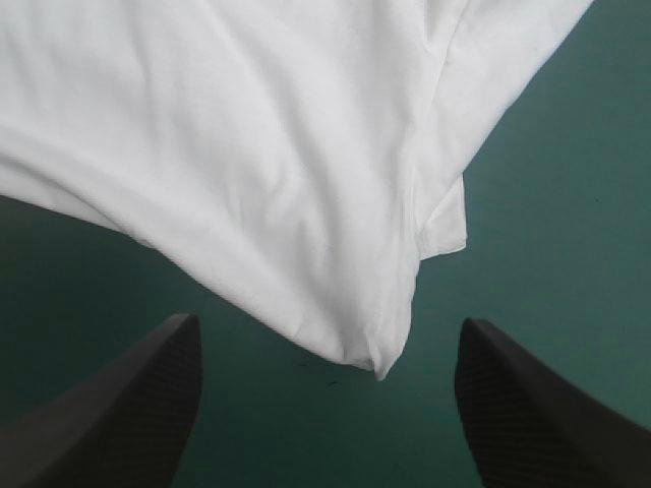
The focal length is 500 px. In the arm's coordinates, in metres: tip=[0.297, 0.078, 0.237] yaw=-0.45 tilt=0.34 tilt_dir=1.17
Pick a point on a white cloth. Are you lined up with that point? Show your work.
White cloth: pixel (283, 144)
Spot straight below the gripper: (330, 274)
Error right in the image ≈ -0.027 m
Error up in the image ≈ 0.069 m
Image right, in the arm's axes = (cos(yaw), sin(yaw)) = (cos(-0.45), sin(-0.45)) = (0.900, -0.435)
Image up, in the arm's axes = (-sin(yaw), cos(yaw)) = (0.435, 0.900)
Move = error right * image right + error up * image up = -0.027 * (0.900, -0.435) + 0.069 * (0.435, 0.900) = (0.006, 0.074) m
Target = tip + move = (0.297, 0.078) + (0.006, 0.074) = (0.303, 0.152) m
Distance to move = sqrt(0.006^2 + 0.074^2) = 0.074 m
Lined up (within 0.02 m)? 0.074 >= 0.02, so no
